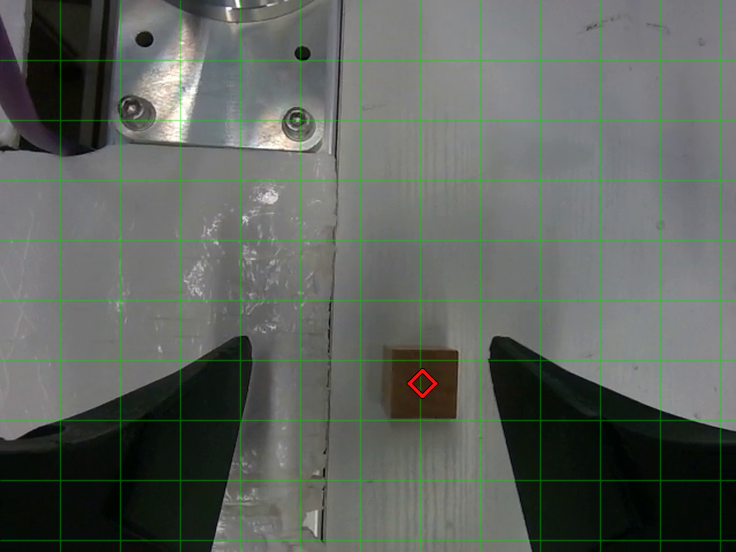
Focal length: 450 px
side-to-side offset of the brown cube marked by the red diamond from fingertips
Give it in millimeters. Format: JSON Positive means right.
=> {"right_mm": 18}
